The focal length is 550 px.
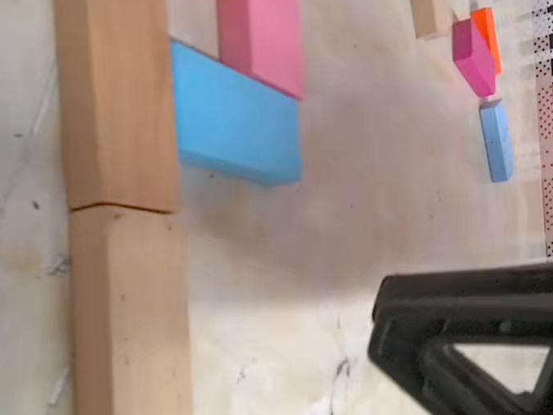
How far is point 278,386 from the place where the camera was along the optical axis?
0.202m

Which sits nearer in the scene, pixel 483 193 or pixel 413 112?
pixel 413 112

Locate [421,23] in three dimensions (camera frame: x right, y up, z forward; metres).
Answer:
(0.093, 0.106, 0.353)

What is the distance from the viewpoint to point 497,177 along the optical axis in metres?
0.462

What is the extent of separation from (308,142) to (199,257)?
0.082m

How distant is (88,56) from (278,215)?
0.090 metres

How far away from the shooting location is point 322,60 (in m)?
0.260

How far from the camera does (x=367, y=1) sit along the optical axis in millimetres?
305

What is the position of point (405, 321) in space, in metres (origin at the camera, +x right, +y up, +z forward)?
(0.034, -0.028, 0.138)

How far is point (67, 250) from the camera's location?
0.147 m

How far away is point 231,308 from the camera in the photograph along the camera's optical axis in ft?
0.619

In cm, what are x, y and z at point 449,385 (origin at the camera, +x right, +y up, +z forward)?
(4.5, -4.3, 13.3)

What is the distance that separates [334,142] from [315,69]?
1.19 inches

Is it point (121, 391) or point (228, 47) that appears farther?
point (228, 47)

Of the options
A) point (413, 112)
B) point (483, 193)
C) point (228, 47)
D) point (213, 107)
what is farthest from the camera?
point (483, 193)

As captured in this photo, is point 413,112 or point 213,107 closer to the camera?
point 213,107

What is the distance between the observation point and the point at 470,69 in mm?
419

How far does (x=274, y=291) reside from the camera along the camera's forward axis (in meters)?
0.208

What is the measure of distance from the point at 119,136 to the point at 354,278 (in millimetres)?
139

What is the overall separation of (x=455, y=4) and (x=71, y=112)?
0.364 metres

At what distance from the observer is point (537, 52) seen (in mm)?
730

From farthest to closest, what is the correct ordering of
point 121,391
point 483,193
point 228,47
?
point 483,193 > point 228,47 > point 121,391

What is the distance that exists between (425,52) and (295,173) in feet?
0.675
